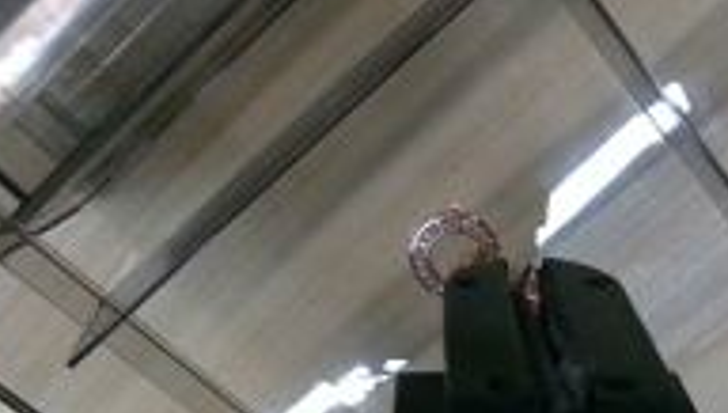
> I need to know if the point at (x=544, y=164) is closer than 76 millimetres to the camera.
no
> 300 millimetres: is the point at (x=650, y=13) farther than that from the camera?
no
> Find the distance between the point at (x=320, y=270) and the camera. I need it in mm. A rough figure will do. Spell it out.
one hundred forty-eight millimetres
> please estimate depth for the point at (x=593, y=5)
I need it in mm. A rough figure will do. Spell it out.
one hundred thirty-three millimetres
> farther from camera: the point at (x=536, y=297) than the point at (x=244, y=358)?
no
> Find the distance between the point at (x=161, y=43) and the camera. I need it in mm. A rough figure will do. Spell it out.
one hundred thirty-nine millimetres
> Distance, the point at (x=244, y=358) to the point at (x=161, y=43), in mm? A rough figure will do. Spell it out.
fifty-seven millimetres
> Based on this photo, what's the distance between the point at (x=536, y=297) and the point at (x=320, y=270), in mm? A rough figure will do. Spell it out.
forty-four millimetres
